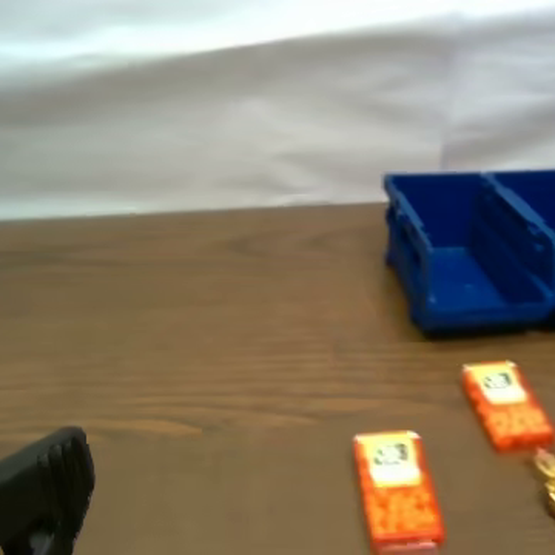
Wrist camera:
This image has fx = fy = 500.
Tell the distance of the fingers tips to the gold candy near (551, 467).
Answer: Measured at the fingertips, my distance to the gold candy near (551, 467) is 23.7cm.
